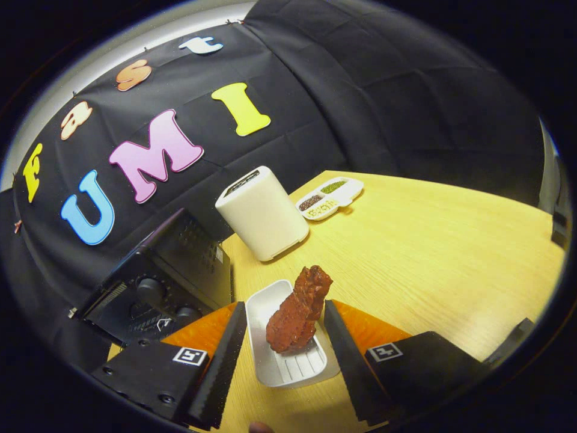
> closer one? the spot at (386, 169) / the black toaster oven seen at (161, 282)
The black toaster oven seen at (161, 282)
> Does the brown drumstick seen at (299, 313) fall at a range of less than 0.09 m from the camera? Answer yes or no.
No
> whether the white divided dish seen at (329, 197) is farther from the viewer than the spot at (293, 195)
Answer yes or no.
No
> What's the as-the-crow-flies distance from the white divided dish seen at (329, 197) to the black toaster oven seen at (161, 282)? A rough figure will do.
36 cm
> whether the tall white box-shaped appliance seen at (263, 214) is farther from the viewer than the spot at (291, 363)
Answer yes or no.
Yes
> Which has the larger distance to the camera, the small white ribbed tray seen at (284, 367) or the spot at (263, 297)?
The spot at (263, 297)
